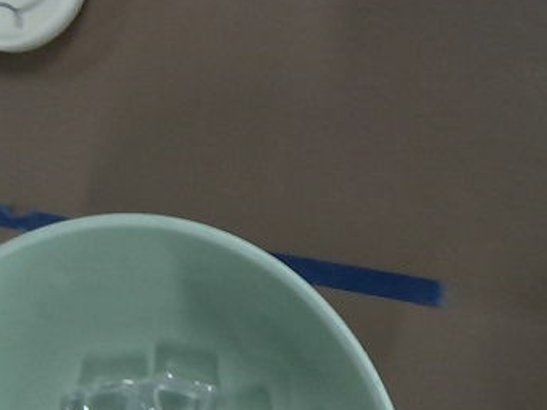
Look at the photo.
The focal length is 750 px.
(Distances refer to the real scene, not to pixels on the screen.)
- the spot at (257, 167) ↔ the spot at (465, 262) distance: 3.7 inches
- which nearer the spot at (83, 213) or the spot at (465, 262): The spot at (465, 262)
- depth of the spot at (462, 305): 10.9 inches
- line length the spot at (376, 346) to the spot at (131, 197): 4.8 inches
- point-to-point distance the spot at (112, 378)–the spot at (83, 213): 5.0 inches
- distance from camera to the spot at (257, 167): 12.3 inches
